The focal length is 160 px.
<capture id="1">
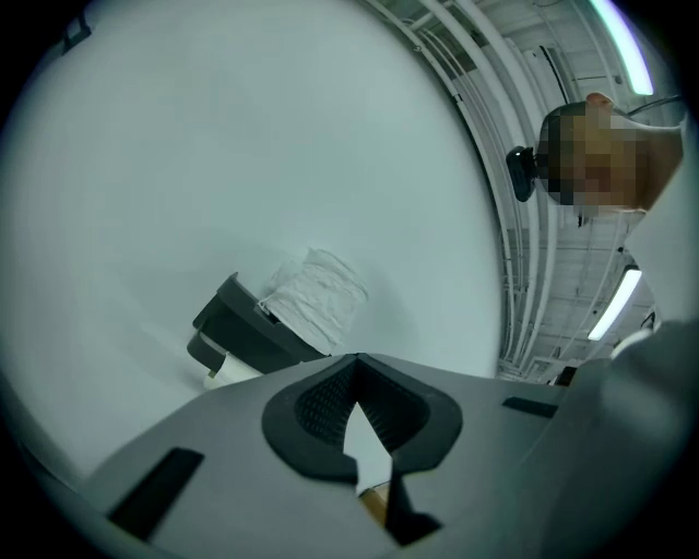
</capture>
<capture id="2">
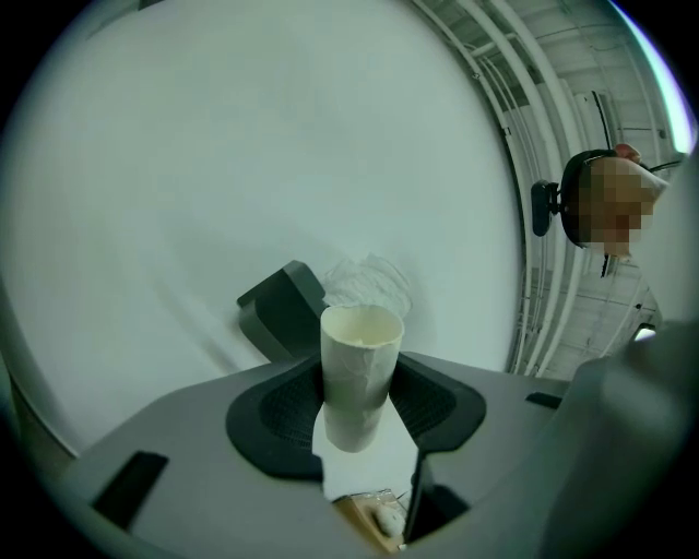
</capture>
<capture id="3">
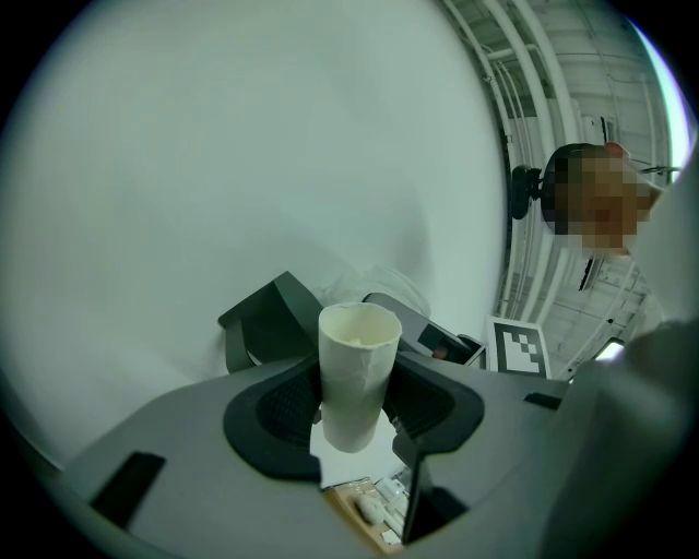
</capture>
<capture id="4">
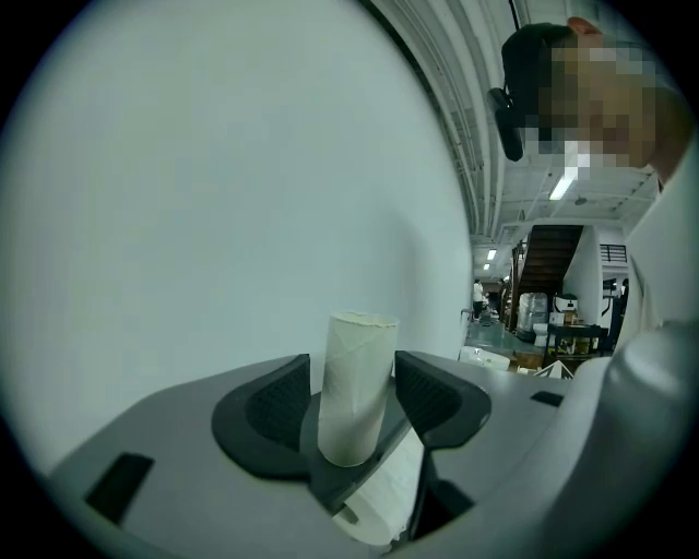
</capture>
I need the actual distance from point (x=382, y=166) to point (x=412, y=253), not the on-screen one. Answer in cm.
Straight-line distance, point (x=382, y=166) to point (x=412, y=253): 19.7 centimetres.

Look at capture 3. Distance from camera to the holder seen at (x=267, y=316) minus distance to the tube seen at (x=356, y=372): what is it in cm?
Depth-wise, the holder seen at (x=267, y=316) exceeds the tube seen at (x=356, y=372) by 10.6 centimetres.

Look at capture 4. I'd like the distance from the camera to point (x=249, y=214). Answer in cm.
Measured from the camera, point (x=249, y=214) is 11.0 centimetres away.

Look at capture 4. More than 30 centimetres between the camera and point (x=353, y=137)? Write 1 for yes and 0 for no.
0

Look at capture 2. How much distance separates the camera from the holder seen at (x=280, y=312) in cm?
The camera is separated from the holder seen at (x=280, y=312) by 21.6 centimetres.

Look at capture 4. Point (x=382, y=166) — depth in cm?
The photo places point (x=382, y=166) at a depth of 26.6 centimetres.

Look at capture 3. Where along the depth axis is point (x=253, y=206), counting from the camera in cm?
The camera is separated from point (x=253, y=206) by 15.0 centimetres.

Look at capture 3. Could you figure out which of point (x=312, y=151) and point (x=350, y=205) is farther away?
In terms of distance to the camera, between point (x=312, y=151) and point (x=350, y=205) the larger belongs to point (x=350, y=205).

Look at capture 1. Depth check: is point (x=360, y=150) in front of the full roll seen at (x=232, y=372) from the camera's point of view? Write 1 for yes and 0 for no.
0

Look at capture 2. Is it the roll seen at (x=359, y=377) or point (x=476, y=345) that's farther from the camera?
Of the roll seen at (x=359, y=377) and point (x=476, y=345), the camera is farther from point (x=476, y=345).

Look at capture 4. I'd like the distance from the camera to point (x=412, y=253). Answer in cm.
From the lens, point (x=412, y=253) is about 36.4 centimetres away.

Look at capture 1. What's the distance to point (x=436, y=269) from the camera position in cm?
Point (x=436, y=269) appears at a camera distance of 50.1 centimetres.

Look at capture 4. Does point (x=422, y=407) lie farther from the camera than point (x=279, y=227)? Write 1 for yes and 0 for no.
0

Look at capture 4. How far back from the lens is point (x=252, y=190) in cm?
Measured from the camera, point (x=252, y=190) is 10.9 centimetres away.

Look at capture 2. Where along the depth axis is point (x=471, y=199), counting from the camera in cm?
Along the camera's viewing axis, point (x=471, y=199) is 45.8 centimetres out.

